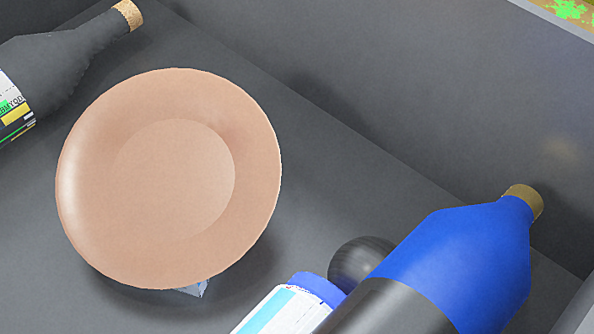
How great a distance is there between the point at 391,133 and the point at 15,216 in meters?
0.345

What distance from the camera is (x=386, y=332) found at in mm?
365

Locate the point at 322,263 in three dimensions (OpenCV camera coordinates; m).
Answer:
(0.022, 0.082, 0.556)

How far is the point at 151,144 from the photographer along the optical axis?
0.556 m

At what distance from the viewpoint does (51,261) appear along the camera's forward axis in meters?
0.555

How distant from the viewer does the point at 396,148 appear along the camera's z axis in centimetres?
61.5

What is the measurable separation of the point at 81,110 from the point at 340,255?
0.317m

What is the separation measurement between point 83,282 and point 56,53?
217 mm

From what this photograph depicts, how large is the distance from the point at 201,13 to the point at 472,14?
1.115ft

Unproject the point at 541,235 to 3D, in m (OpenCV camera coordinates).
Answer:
(0.206, 0.058, 0.549)

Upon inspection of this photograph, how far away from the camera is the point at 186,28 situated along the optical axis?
0.730 m

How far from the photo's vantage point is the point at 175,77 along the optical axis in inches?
21.98

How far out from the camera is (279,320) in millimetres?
439

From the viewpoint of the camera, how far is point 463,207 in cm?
44.7
